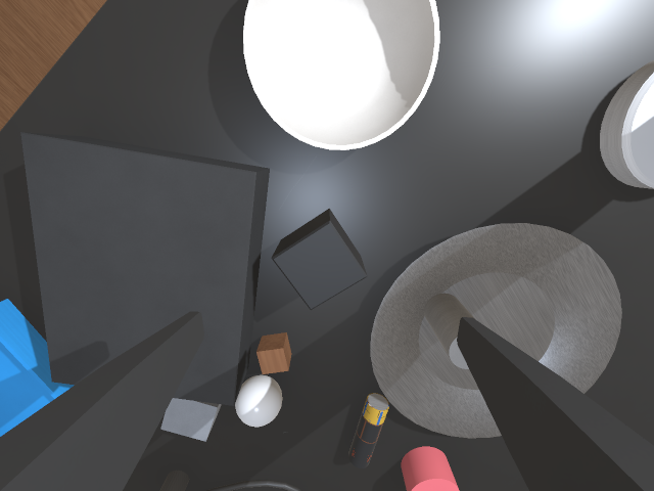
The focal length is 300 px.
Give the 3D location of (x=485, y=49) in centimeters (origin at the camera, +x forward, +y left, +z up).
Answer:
(20.0, -10.6, 13.0)

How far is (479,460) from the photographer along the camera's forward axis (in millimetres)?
307

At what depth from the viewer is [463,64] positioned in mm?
202

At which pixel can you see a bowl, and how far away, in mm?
[340, 65], 199 mm

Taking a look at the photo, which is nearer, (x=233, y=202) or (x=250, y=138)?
(x=233, y=202)

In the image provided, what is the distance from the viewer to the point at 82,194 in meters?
0.182

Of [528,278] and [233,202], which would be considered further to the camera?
[528,278]

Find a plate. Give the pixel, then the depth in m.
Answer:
(511, 298), 0.249 m

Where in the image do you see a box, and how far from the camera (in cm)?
[144,255], 19.4 cm

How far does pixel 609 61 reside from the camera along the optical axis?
202 millimetres

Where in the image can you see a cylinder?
(447,323)

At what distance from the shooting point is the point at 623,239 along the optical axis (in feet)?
0.782

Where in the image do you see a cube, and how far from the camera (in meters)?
[319, 260], 0.195 meters

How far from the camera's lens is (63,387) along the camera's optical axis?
263 millimetres

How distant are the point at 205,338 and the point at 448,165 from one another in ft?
0.705

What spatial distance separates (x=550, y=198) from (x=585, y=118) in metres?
0.058

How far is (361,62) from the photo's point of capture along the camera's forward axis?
19.9cm

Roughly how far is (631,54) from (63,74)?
1.254 feet

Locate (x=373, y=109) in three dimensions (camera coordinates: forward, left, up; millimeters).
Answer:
(202, -31, 91)

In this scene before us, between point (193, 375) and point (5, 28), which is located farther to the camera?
point (5, 28)

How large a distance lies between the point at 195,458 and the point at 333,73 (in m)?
0.376

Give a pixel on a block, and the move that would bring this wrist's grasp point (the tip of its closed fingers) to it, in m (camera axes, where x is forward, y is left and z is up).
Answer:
(190, 417), offset (0.121, 0.112, -0.106)

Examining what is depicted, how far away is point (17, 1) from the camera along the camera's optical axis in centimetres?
90.0
